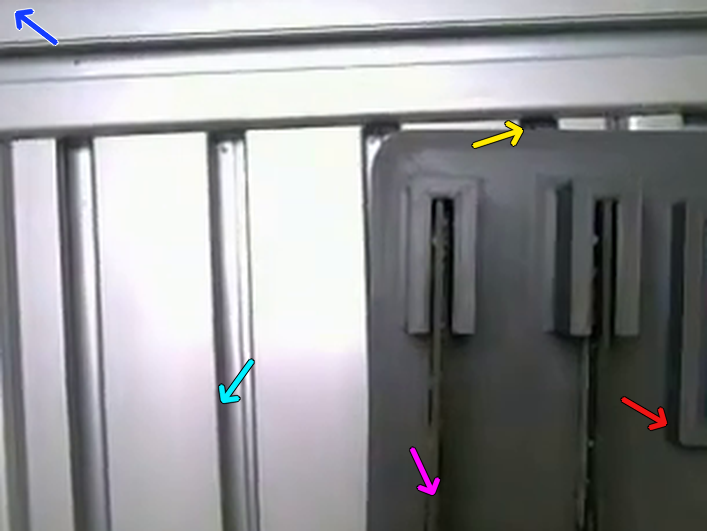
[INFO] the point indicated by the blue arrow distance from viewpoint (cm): 23.8
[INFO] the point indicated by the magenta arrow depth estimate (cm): 21.0
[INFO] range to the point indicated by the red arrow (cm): 21.9
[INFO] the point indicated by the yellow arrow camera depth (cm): 22.8
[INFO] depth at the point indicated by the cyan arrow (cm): 23.2
